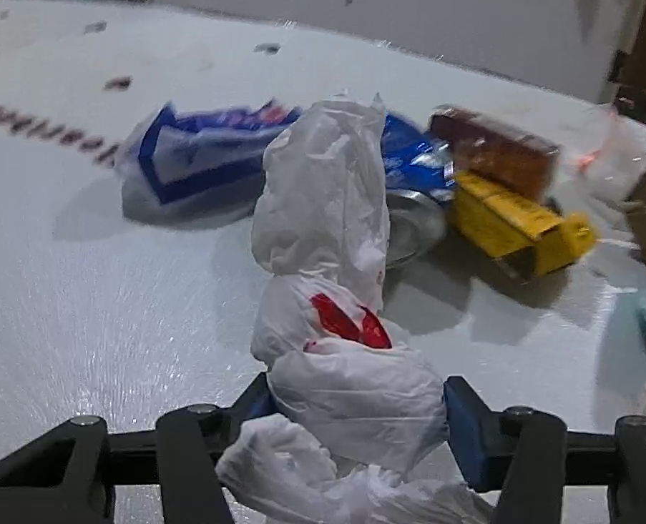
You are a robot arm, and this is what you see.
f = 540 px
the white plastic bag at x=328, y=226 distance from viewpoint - 150 mm
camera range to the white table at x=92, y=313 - 252 mm
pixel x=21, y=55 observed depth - 536 mm
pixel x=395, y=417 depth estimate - 124 mm
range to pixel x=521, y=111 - 480 mm
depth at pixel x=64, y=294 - 260 mm
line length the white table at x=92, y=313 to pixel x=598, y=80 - 1048 mm
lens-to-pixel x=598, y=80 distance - 945 mm
